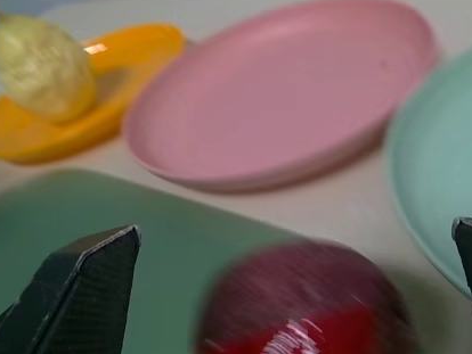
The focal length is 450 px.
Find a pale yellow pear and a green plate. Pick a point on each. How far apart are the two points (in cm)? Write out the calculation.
Pale yellow pear: at (43, 67), depth ≈ 33.0 cm
Green plate: at (456, 167), depth ≈ 18.7 cm
Difference across the image ≈ 25.5 cm
Depth difference = 33.0 − 18.7 = 14.3 cm
Distance = √(difference across the image² + depth difference²) = √(25.5² + 14.3²) = 29.2 cm
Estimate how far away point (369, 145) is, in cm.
22.1
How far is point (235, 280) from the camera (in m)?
0.126
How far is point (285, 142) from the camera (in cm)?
25.1
